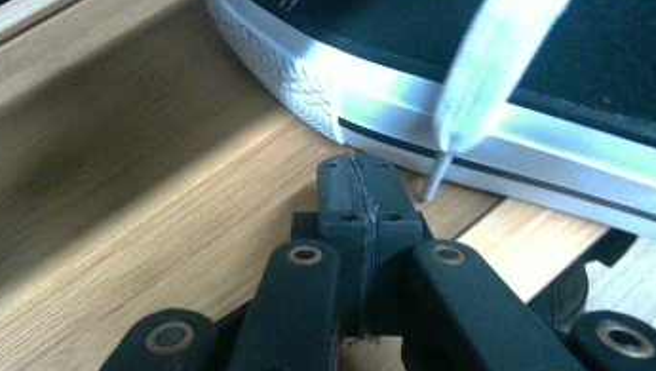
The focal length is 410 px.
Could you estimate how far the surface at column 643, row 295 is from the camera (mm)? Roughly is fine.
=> Approximately 259mm
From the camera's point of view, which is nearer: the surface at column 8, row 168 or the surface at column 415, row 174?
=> The surface at column 415, row 174
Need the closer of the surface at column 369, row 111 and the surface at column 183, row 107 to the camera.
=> The surface at column 369, row 111
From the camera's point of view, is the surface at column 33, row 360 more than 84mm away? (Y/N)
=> Y
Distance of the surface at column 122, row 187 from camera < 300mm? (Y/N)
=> Y
